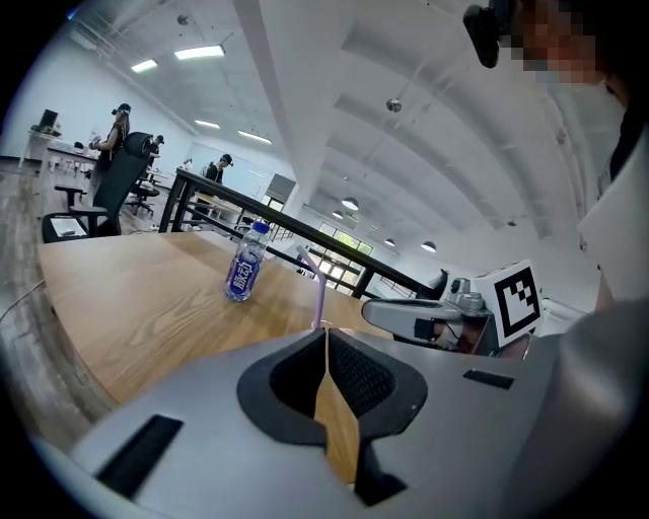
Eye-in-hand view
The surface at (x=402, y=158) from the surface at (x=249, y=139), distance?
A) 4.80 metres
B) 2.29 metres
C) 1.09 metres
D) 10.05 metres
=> A
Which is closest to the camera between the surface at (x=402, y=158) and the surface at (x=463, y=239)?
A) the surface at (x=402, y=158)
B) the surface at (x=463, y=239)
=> A
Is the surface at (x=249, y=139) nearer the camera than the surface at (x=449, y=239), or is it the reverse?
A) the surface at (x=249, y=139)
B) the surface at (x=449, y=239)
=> A
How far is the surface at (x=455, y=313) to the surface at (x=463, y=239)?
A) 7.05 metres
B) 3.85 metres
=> A
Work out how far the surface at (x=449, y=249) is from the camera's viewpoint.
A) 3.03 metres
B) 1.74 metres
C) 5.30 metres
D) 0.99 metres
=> C
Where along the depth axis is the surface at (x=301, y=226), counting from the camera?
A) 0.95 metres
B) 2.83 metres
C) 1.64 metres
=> A
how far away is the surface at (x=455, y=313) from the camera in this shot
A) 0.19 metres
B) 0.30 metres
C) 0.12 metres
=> C
